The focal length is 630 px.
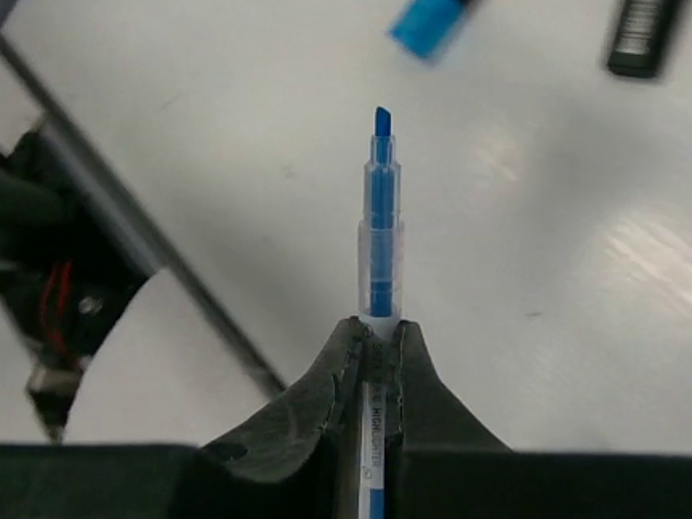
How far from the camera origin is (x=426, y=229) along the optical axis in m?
0.301

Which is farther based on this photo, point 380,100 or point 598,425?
point 380,100

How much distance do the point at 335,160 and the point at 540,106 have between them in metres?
0.114

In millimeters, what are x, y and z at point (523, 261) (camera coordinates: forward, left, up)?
(270, -78, -1)

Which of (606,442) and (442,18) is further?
(442,18)

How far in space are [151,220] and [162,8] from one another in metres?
0.160

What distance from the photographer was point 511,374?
263 millimetres

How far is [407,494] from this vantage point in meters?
0.032

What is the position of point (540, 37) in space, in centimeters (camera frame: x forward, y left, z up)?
(28.7, -9.2, 10.4)

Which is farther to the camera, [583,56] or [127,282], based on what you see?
[127,282]

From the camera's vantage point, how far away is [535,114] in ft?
0.921

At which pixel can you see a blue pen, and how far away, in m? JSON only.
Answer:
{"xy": [380, 237], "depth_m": 0.132}

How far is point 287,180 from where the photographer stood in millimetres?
359

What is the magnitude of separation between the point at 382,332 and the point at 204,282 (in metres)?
0.260

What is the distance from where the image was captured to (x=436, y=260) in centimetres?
29.5

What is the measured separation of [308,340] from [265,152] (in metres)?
0.117

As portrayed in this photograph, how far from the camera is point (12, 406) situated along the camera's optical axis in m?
0.462

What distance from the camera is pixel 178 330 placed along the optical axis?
37.6 cm
